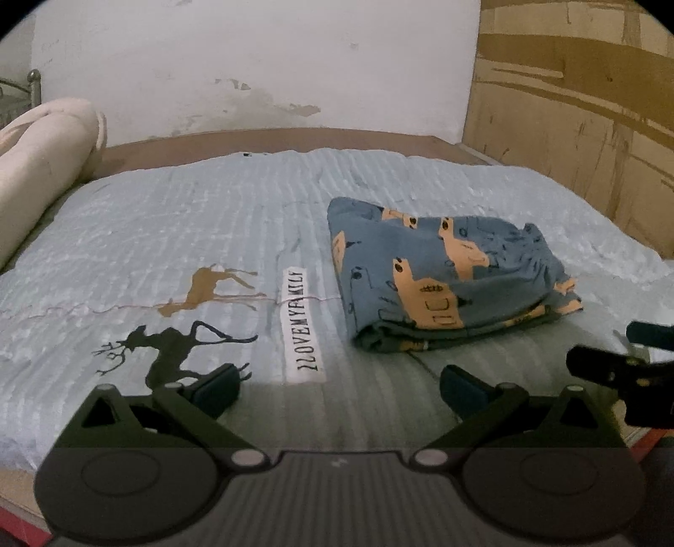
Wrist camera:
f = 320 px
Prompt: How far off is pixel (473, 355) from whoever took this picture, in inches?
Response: 7.2 inches

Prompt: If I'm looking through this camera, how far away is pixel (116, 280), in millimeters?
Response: 244 millimeters

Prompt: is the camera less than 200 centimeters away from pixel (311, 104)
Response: yes

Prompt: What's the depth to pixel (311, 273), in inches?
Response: 10.5 inches

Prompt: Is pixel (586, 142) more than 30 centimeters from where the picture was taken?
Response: yes

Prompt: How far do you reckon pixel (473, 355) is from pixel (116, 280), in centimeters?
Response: 31.1 centimeters

